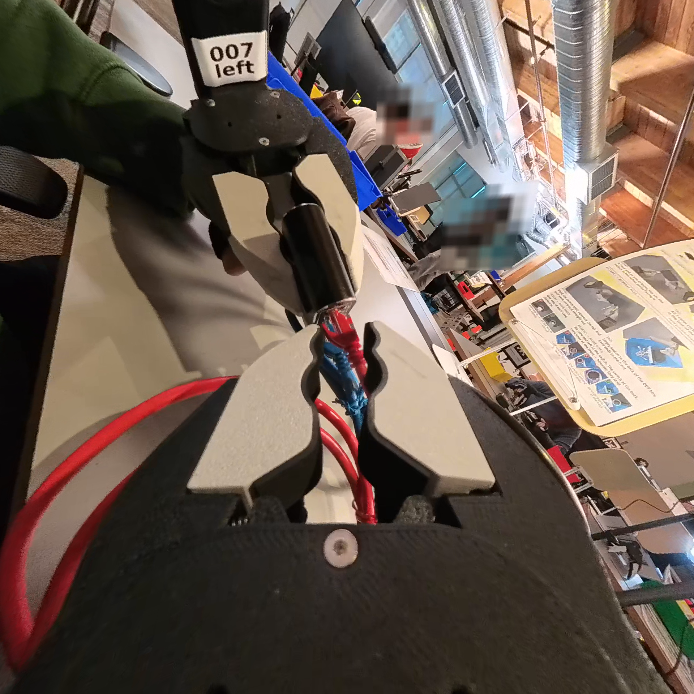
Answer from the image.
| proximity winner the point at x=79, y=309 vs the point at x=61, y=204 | the point at x=79, y=309 |
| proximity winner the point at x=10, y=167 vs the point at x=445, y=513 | the point at x=445, y=513 |
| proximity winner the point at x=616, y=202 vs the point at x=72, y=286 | the point at x=72, y=286 |
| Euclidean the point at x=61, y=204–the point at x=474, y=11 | 5.97m |
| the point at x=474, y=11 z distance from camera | 3.89m |
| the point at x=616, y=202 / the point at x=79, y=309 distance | 6.57m |
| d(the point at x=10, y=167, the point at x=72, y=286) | 0.22m |
